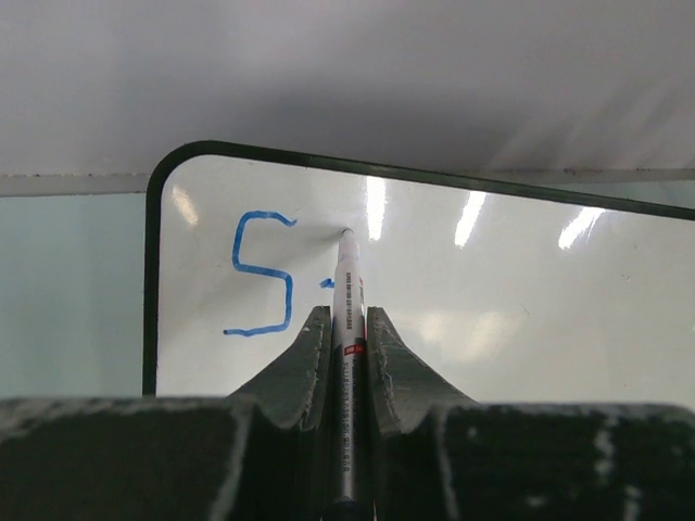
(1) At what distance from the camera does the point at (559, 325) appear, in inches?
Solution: around 9 in
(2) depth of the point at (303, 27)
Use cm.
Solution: around 35 cm
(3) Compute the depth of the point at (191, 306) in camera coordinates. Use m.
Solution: around 0.21 m
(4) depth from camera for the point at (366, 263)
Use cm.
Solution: around 21 cm
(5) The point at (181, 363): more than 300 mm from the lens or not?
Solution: no
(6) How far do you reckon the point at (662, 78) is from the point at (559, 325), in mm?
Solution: around 419 mm
